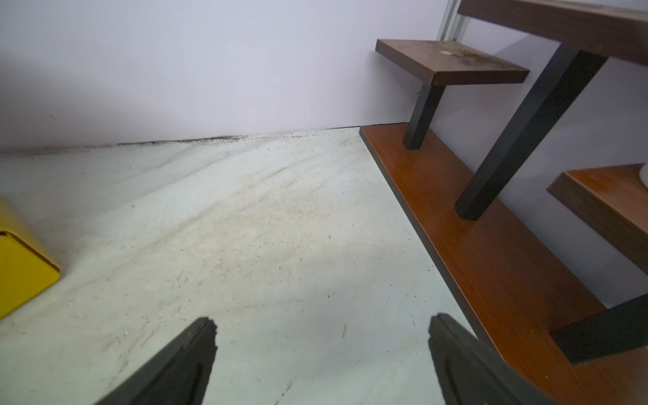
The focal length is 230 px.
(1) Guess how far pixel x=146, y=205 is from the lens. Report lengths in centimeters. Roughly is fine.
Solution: About 32 cm
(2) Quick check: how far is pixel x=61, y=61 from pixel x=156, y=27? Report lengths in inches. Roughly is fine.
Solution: About 5 in
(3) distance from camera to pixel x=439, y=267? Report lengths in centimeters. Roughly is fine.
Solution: About 28 cm
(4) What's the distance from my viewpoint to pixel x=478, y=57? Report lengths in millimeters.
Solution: About 320 mm
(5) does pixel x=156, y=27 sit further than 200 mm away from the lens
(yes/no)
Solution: Yes
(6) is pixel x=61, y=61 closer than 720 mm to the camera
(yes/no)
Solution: Yes
